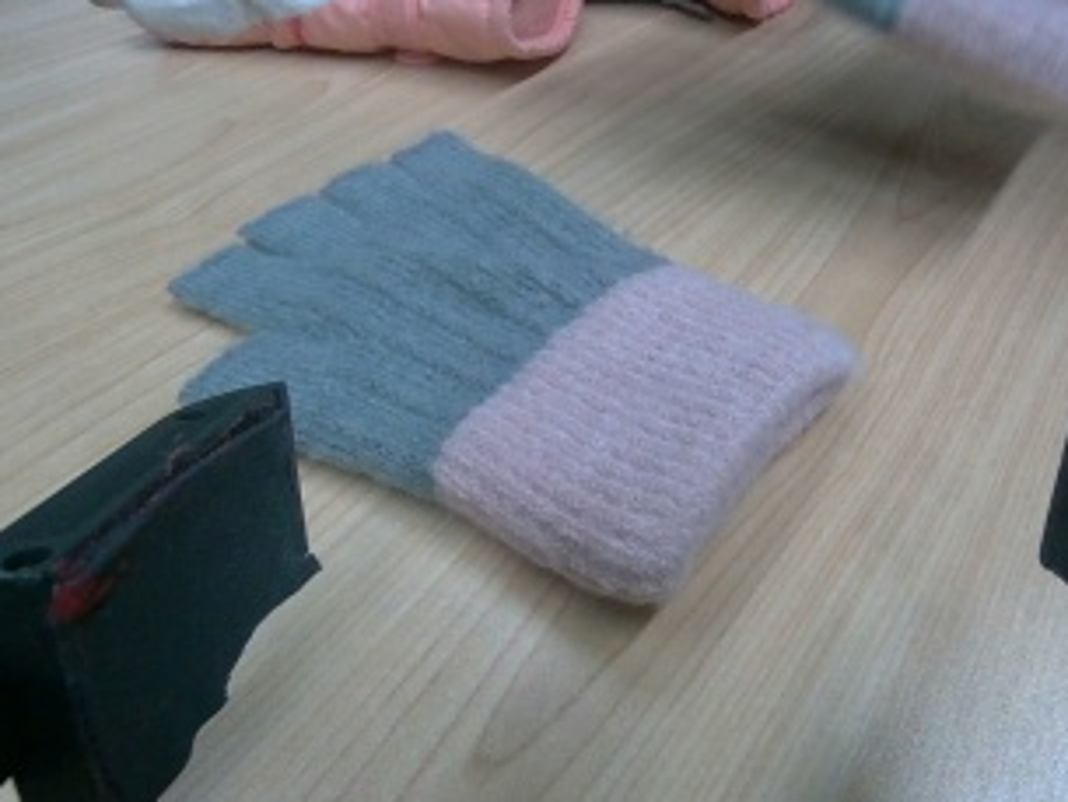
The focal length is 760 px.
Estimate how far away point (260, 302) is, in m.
0.190
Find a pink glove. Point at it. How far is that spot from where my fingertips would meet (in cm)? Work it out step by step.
Where the fingertips would meet: at (667, 439), depth ≈ 11.4 cm
Pink glove: at (460, 12), depth ≈ 27.7 cm
Ahead = object depth - fingertip depth = 27.7 - 11.4 = 16.3 cm
Right of the fingertips ≈ -6.2 cm
Down from the fingertips ≈ -14.6 cm
Straight-line distance = sqrt(ahead^2 + right^2 + down^2) = sqrt(16.3^2 + (-6.2)^2 + (-14.6)^2) = 22.7 cm
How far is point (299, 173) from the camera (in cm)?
24.9
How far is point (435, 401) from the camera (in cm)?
15.9
